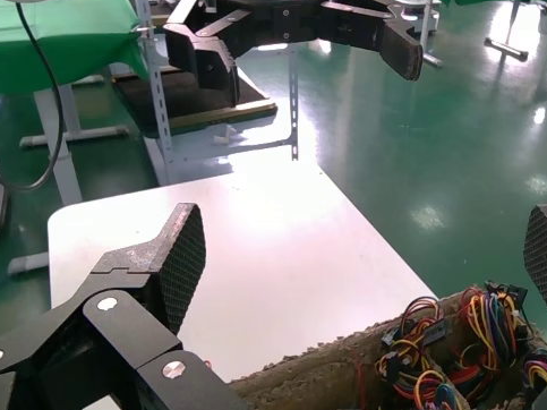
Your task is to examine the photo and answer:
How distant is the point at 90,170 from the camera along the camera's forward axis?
2.27m

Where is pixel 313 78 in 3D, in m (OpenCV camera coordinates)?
(0.276, -0.862, 3.338)

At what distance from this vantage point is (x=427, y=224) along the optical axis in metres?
2.02

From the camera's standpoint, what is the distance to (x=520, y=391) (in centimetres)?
38.8

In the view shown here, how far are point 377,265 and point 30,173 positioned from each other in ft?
6.25

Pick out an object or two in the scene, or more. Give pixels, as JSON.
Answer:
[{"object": "wires", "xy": [483, 331]}]

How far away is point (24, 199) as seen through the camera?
216.2 cm

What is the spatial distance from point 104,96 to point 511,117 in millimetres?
2366

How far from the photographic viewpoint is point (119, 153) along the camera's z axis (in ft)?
7.78

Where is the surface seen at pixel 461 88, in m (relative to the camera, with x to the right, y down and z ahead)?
(1.249, -0.771, 3.136)

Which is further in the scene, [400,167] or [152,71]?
[400,167]

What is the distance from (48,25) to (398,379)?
4.405 feet

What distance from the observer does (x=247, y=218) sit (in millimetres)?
987

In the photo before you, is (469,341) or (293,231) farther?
(293,231)

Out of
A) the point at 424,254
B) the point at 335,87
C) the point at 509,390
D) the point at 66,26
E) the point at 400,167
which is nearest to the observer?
the point at 509,390

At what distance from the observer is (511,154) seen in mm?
2451

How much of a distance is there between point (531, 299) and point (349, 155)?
114.5cm

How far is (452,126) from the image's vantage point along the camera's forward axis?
272.4 cm
